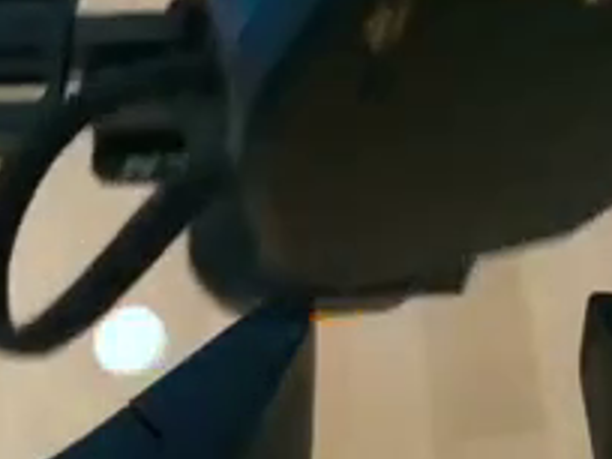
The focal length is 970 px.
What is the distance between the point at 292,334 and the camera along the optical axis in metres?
0.094

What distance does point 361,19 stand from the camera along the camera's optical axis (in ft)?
0.329

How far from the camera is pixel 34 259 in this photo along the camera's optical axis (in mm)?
457

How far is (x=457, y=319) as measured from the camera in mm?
434

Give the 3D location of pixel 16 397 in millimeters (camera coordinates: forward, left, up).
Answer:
(427, 122, -71)

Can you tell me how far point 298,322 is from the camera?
98 mm

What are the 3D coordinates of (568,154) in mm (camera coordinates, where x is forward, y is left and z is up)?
(125, -35, 10)

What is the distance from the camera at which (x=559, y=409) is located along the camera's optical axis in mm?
412

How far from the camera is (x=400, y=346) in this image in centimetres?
42.9

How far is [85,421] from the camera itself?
1.378ft

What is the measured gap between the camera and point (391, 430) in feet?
1.351

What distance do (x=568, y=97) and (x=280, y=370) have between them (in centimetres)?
5.5

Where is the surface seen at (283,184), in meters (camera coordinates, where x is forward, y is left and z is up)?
(0.118, 0.002, 0.006)
